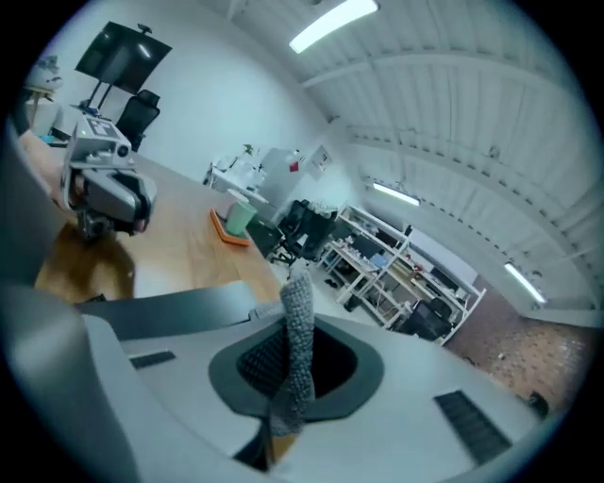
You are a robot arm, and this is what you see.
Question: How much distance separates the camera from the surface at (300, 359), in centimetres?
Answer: 7.9 cm.

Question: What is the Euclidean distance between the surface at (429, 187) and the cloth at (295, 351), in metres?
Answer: The distance is about 3.419 m.

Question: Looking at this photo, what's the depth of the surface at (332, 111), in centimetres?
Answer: About 221.2 cm from the camera.

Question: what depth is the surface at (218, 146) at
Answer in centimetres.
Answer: Its depth is about 170.3 cm.

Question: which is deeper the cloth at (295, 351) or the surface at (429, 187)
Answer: That's the surface at (429, 187).

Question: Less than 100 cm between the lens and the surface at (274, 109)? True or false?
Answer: False.

